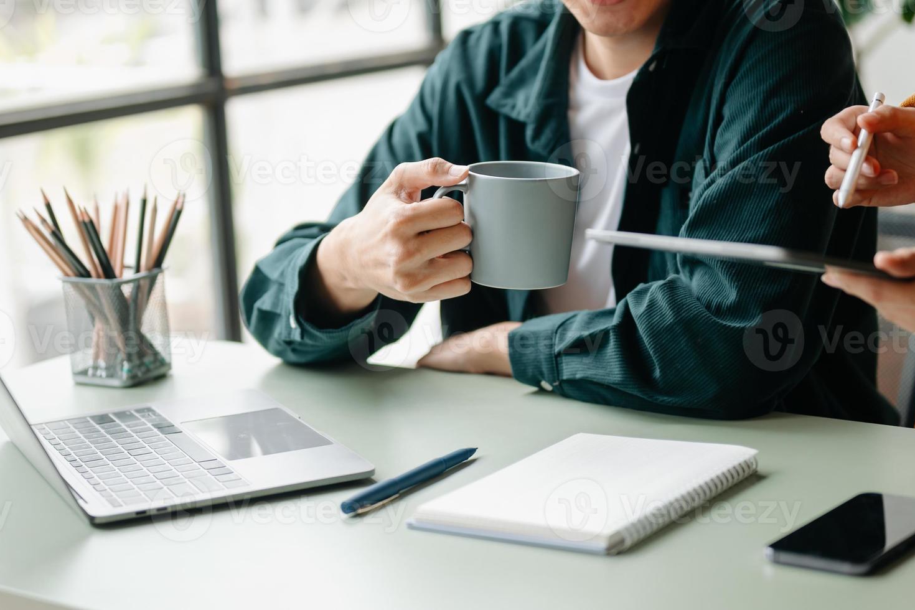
Find the real distance, not the image one, between the laptop @ [145, 434] and the black smartphone @ [863, 533]. (Unit: meters) Digits only.
Answer: 0.57
Out of the laptop and the spiral notebook, which is closer in?
Answer: spiral notebook
How much distance separates the camera from the laptop keyboard in meters? Digits only.
Answer: 1.41
Estimate the distance from the camera to the black smartphone. (Unit: meters) Digits only.
Answer: 1.22
What's your best estimate of how long the spiral notebook is in meters? Digits only.
Answer: 0.24
